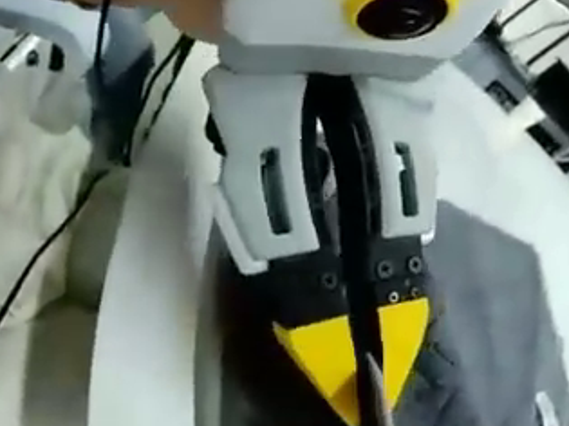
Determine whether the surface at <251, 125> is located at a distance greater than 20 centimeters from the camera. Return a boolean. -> False
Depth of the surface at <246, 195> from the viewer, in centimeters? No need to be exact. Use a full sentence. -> The distance between the lens and the surface at <246, 195> is 12 centimeters.
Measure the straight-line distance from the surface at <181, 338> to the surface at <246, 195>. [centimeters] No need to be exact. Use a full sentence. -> The direct distance between the surface at <181, 338> and the surface at <246, 195> works out to 7 centimeters.
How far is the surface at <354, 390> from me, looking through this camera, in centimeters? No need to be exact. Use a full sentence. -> The z-distance from the camera to the surface at <354, 390> is 13 centimeters.
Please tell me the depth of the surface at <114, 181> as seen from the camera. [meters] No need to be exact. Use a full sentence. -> Relative to the camera, the surface at <114, 181> sits at a depth of 0.37 meters.
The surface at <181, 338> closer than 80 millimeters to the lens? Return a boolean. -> False
